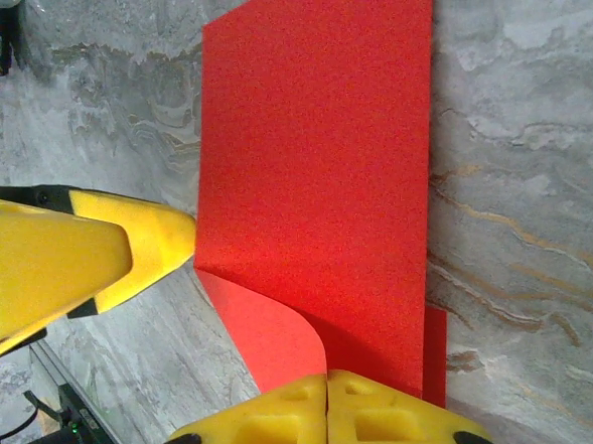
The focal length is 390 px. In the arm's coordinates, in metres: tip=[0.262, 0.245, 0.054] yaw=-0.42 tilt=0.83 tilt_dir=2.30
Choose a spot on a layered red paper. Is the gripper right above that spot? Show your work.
Layered red paper: at (312, 216)
Going straight down, the gripper lands at: (393, 356)
Offset right in the picture ≈ -0.034 m
Offset up in the picture ≈ 0.039 m
Picture right, in the arm's axes = (cos(yaw), sin(yaw)) = (cos(-0.42), sin(-0.42)) = (0.913, -0.408)
Picture up, in the arm's axes = (-sin(yaw), cos(yaw)) = (0.408, 0.913)
Move = offset right × picture right + offset up × picture up = -0.034 × (0.913, -0.408) + 0.039 × (0.408, 0.913) = (-0.015, 0.049) m
New position = tip + move = (0.262, 0.245) + (-0.015, 0.049) = (0.247, 0.294) m
Distance to move = √((-0.015)² + 0.049²) = 0.051 m
Lined up (within 0.02 m)? 0.051 ≥ 0.02, so no
